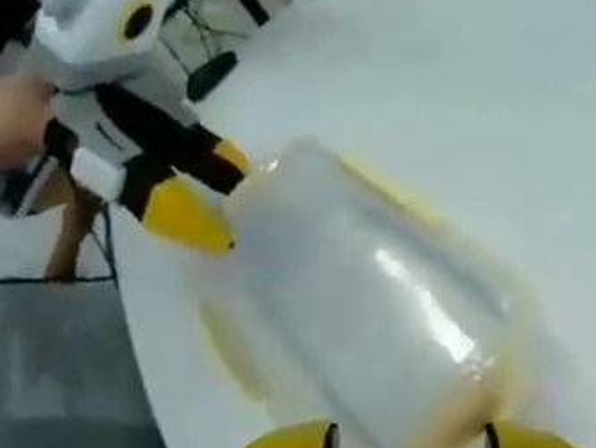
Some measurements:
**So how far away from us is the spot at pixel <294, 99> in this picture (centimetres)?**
40.8 centimetres

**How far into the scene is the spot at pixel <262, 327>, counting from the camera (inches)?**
10.4 inches

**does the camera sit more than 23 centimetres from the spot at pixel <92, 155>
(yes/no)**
No

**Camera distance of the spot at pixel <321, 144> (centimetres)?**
33.8 centimetres

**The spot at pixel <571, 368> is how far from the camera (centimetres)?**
14.1 centimetres

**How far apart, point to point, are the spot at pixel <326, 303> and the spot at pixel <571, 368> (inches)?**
5.9 inches

